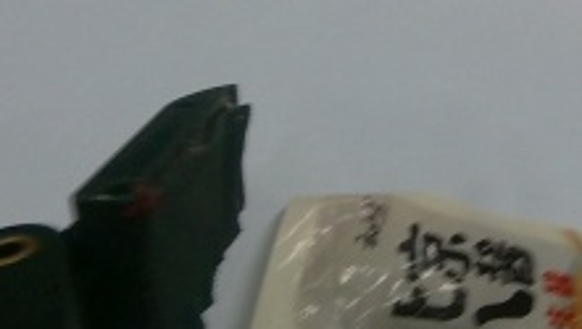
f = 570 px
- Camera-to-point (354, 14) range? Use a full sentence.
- The distance between the camera and point (354, 14) comes out to 24.0 centimetres.
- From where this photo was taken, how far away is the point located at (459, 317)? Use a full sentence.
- Seen from the camera, the point located at (459, 317) lies at a depth of 13.9 centimetres.
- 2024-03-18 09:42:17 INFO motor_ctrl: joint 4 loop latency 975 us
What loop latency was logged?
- 975 us
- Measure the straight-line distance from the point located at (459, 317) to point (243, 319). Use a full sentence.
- The point located at (459, 317) and point (243, 319) are 5.8 centimetres apart.
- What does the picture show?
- A blurry close-up shows a dark, jagged-edged object at the left and a pale, shiny wrapped item with black and red writing at the lower right, against a plain light grey background.
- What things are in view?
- A dark jagged-edged object, a dark part with a gold-coloured ring, and a pale wrapped item with writing
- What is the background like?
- A plain, light grey surface
